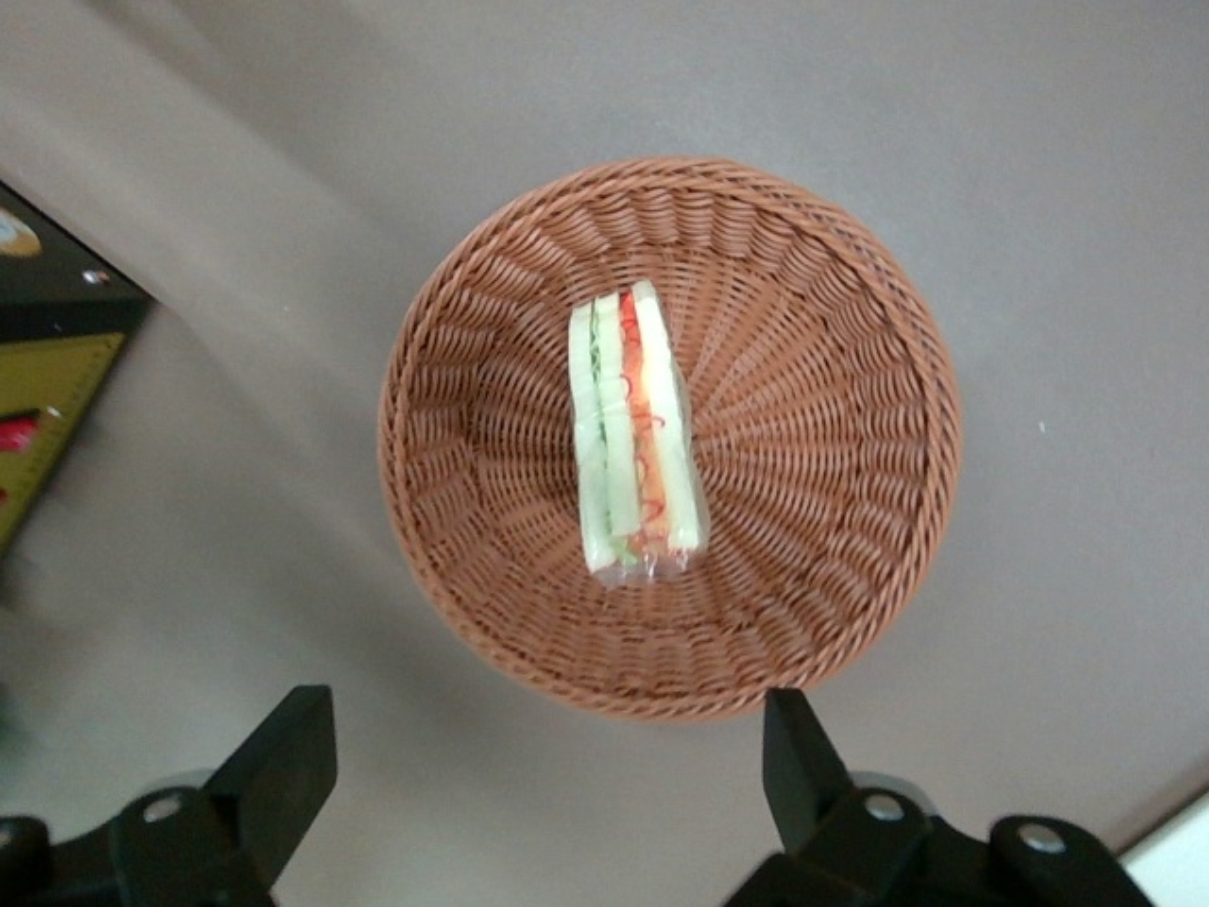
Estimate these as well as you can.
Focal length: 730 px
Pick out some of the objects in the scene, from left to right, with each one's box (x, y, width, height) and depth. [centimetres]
1. black and yellow box: [0, 183, 151, 373], 36.8 cm
2. brown wicker basket: [380, 159, 580, 561], 39.8 cm
3. wrapped sandwich: [569, 280, 139, 306], 31.0 cm

